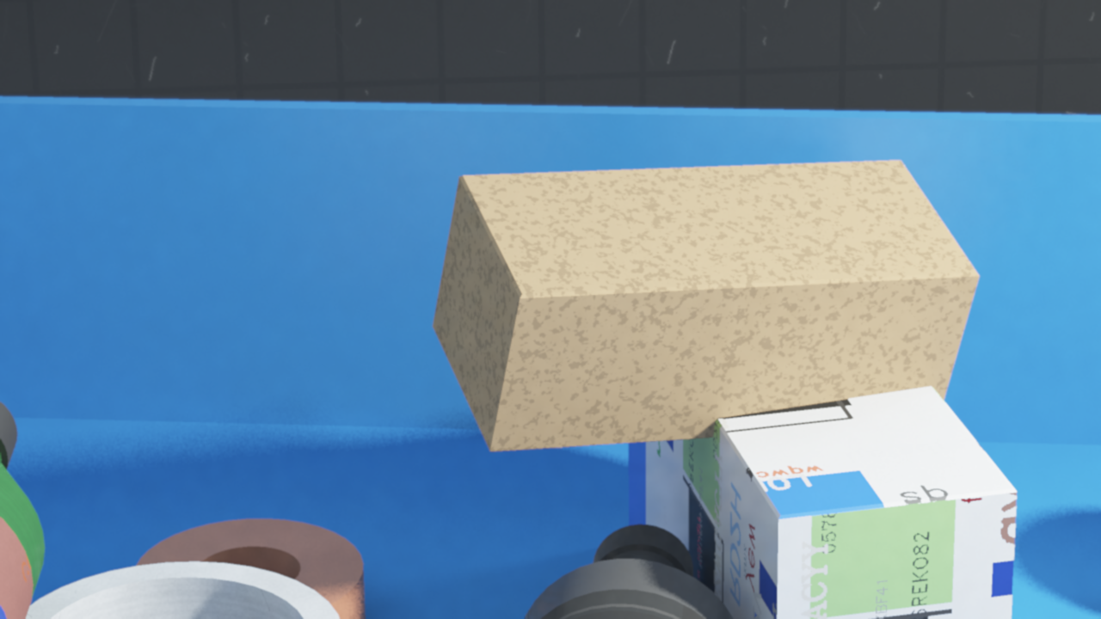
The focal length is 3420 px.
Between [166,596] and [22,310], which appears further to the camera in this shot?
[22,310]

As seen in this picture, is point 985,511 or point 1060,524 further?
point 1060,524

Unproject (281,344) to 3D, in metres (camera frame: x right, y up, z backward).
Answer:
(-0.093, -0.012, -1.179)

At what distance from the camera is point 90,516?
3.697 feet

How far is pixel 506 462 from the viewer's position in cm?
116.0

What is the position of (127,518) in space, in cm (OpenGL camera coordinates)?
(-13.9, -6.9, -112.5)

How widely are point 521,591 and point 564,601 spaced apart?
13.5cm

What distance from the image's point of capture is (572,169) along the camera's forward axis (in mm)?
1144

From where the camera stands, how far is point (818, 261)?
38.00 inches

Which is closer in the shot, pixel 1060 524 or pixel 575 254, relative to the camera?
pixel 575 254

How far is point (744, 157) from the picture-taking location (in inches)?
44.75

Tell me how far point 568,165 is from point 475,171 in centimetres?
3.1

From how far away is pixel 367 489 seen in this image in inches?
44.98

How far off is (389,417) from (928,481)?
0.296 metres

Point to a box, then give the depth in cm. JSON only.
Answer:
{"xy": [692, 297], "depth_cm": 94.6}

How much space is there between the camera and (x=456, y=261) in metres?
0.978

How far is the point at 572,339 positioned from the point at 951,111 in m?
0.669

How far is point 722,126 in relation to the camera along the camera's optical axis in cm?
113.3
